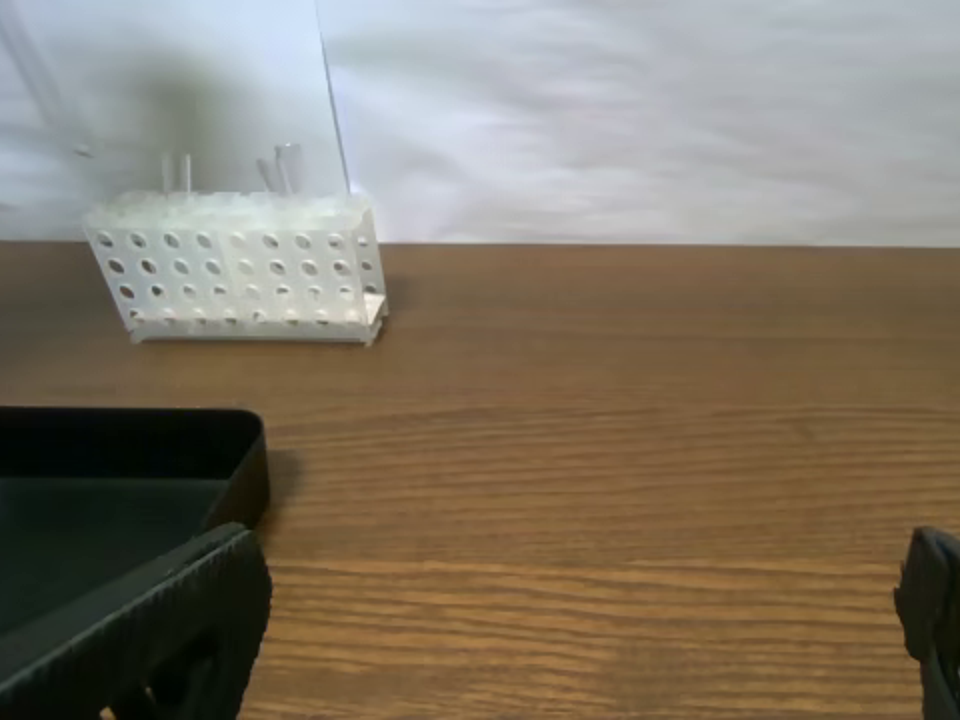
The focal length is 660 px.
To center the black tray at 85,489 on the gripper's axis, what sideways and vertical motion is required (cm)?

26.6 cm left and 14.6 cm down

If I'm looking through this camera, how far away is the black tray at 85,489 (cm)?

about 34.4 cm

